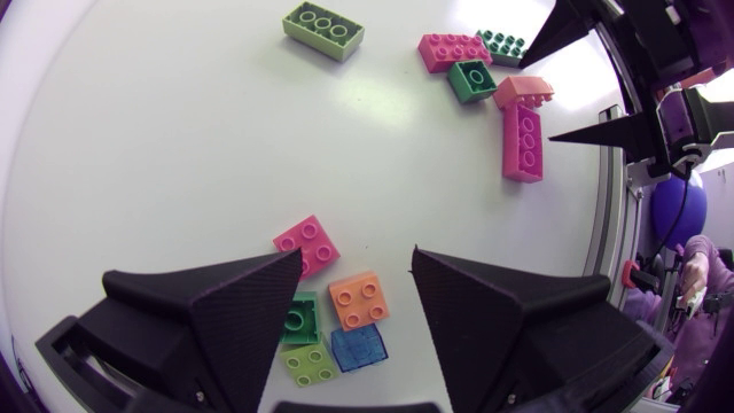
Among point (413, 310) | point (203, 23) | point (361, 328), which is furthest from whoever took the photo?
point (203, 23)

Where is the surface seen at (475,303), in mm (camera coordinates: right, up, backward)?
(33, -32, -60)

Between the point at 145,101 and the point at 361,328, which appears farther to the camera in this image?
the point at 145,101

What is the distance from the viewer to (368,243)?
0.582 ft

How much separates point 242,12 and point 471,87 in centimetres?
23.1

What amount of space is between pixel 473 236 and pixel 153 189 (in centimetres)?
26.0

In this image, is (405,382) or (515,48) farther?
(515,48)

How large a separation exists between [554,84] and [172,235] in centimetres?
41.9

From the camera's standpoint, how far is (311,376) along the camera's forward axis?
139mm

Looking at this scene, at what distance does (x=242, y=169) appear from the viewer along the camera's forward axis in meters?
0.177

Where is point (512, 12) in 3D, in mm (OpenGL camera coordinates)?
(212, 234, -244)

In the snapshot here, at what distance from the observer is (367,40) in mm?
206

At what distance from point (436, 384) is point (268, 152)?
23.0cm

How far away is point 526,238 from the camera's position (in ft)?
0.625

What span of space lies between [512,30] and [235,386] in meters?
0.383

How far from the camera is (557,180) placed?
204 millimetres

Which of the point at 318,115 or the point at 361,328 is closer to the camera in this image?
the point at 361,328

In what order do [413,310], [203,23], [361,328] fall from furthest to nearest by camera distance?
[203,23] → [413,310] → [361,328]

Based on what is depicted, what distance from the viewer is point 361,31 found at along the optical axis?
0.597ft

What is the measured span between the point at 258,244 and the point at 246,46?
17.0cm

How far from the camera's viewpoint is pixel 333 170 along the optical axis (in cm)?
18.4

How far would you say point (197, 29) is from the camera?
0.637ft

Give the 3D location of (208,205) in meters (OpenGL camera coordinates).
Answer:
(-0.108, -0.014, -0.170)
